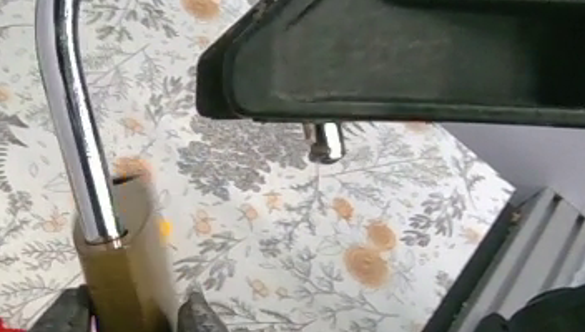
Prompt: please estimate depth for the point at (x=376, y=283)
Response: about 0.591 metres

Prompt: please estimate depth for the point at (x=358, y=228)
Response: about 0.622 metres

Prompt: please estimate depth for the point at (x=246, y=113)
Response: about 0.135 metres

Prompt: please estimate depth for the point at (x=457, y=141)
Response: about 0.770 metres

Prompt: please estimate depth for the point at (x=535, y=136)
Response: about 0.774 metres

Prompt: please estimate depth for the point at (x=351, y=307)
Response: about 0.562 metres

